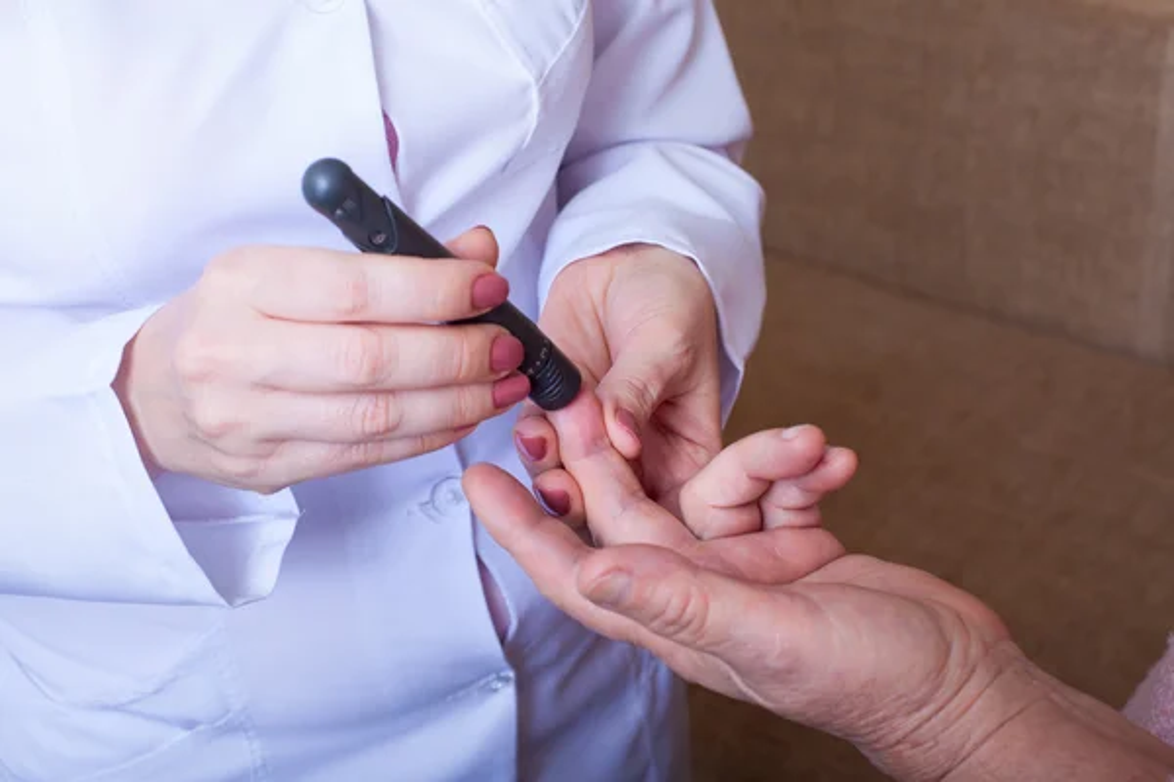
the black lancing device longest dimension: 10.2 cm
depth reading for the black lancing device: 65.6 cm
